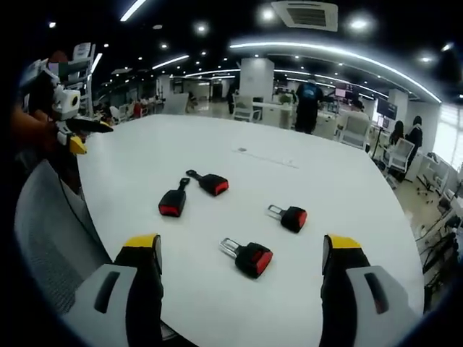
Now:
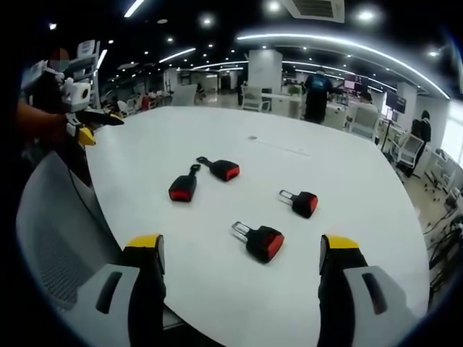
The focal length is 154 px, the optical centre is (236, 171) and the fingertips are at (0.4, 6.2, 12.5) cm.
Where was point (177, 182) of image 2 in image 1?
[167, 196]
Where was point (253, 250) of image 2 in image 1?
[242, 266]
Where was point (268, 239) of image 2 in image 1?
[257, 256]
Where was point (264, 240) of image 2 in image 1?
[252, 256]
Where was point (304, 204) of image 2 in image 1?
[293, 219]
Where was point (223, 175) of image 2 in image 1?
[212, 189]
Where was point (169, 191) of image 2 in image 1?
[159, 205]
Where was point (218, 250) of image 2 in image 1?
[207, 266]
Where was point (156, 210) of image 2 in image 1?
[146, 224]
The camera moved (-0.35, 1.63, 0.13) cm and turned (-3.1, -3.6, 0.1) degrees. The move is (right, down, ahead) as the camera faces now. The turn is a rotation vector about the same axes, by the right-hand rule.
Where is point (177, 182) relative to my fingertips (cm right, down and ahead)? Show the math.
Match in image 1: (167, 196)
Lens distortion: small
Without the rotation = (167, 196) rotated by (3.1, 3.6, -0.1) degrees = (179, 187)
Disparity in y = 187 - 182 = 5 px, too small to triangulate
Depth ≈ 34.0 cm
Right of the camera ≈ -13.7 cm
Down from the camera ≈ 2.5 cm
From the fingertips = (right, down, depth) - fingertips = (-13.7, 2.5, 34.0) - (0.4, 6.2, 12.5) = (-14.1, -3.7, 21.5) cm
Between the fingers? no
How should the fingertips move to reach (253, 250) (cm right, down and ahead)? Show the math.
Match in image 1: (242, 266)
Lens distortion: too large to triangulate
Depth ≈ 20.9 cm
Right of the camera ≈ 2.7 cm
Down from the camera ≈ 11.8 cm
From the fingertips = (right, down, depth) - fingertips = (2.7, 11.8, 20.9) - (0.4, 6.2, 12.5) = (2.3, 5.6, 8.4) cm
Between the fingers? no
